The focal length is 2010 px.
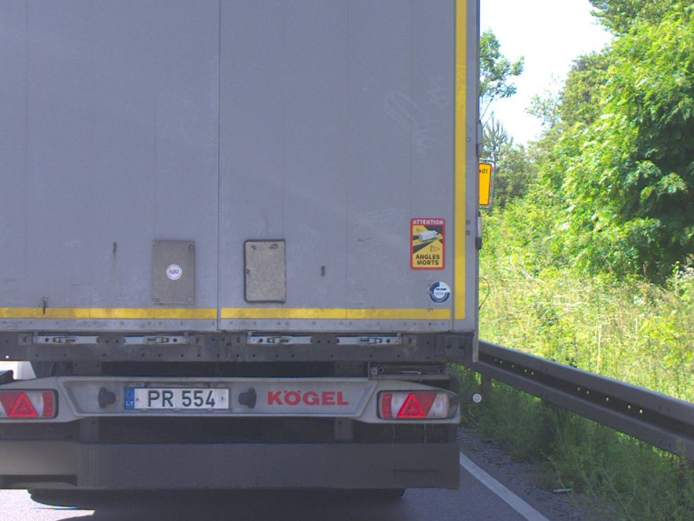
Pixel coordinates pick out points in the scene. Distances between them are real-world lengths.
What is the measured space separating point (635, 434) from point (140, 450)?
336cm

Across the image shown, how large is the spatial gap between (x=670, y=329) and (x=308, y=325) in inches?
549

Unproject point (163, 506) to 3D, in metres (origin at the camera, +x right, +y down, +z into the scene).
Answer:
(-1.13, 1.50, 12.32)

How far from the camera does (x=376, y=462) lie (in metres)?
9.77

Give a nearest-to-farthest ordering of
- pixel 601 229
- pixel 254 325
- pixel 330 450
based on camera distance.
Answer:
pixel 254 325 < pixel 330 450 < pixel 601 229

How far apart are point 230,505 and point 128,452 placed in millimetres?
1882

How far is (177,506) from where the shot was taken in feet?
40.4

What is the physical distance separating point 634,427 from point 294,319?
347 cm

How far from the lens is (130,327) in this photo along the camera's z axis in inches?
380

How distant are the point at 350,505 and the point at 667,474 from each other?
200 cm

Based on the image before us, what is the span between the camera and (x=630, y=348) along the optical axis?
24531mm

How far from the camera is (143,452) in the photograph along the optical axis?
35.1 feet

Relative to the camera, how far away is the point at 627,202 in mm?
33388

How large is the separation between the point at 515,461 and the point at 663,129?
15003 millimetres

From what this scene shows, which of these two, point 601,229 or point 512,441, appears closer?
point 512,441

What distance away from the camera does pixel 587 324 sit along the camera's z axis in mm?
27500

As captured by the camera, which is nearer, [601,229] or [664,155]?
[664,155]

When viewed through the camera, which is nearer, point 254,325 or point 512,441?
point 254,325

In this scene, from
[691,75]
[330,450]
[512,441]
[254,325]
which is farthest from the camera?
[691,75]

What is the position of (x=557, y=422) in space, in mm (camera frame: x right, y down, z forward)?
(1577, 1204, 15119)

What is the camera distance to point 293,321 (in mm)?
9683

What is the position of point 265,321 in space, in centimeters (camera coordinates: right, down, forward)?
(-39, 29, 969)

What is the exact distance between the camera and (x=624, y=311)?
28.5 meters
